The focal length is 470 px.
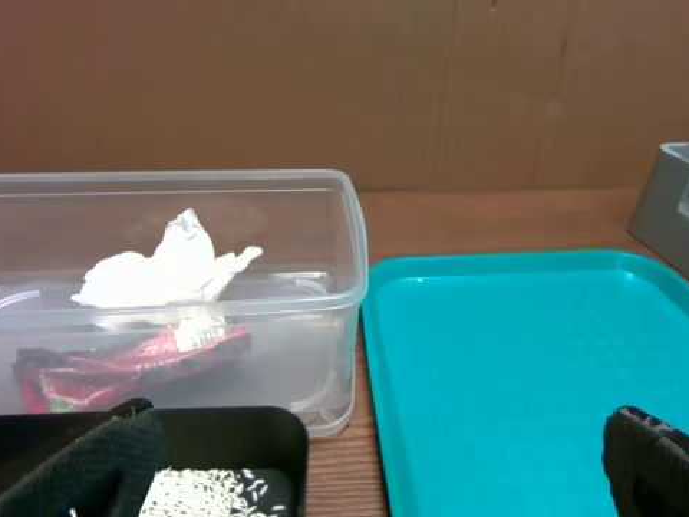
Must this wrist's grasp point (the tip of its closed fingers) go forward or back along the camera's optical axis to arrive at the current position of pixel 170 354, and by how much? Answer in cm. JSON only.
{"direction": "forward", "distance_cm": 16.0}

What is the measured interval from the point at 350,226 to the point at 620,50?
467mm

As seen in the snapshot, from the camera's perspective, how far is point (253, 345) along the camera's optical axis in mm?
250

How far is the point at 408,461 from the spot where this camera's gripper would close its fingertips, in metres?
0.203

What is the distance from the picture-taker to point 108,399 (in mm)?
262

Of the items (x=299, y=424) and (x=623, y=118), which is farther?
(x=623, y=118)

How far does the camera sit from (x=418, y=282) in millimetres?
435

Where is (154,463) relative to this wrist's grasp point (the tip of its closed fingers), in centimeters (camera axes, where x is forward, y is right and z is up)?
(0.4, -4.6, -0.8)

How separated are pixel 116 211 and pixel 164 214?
3.7 centimetres

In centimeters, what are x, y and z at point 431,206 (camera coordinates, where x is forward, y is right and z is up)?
(58.8, 11.1, 6.7)

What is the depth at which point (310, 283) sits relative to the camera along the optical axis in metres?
0.426

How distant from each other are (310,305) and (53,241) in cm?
28.3

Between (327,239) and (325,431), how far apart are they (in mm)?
177

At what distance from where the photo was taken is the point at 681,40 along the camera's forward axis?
0.539 metres

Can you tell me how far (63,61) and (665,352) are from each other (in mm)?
667

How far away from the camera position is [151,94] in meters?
0.560

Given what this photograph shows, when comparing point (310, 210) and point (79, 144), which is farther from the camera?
point (79, 144)

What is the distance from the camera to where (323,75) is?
0.551 meters

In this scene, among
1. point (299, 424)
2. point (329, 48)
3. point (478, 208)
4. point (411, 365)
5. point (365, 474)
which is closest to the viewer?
point (299, 424)

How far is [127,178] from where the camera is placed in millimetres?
384

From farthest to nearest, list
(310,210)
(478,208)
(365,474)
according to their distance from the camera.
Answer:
(478,208), (310,210), (365,474)

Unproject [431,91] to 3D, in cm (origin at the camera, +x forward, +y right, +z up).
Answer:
(56.2, 10.7, 20.4)

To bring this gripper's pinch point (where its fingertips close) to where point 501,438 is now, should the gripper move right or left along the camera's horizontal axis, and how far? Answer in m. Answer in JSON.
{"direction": "right", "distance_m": 0.092}

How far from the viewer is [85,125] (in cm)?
57.9

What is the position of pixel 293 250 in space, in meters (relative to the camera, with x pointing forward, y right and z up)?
(0.423, -0.045, 0.007)

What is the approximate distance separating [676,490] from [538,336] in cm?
31.7

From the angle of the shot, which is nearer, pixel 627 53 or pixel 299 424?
pixel 299 424
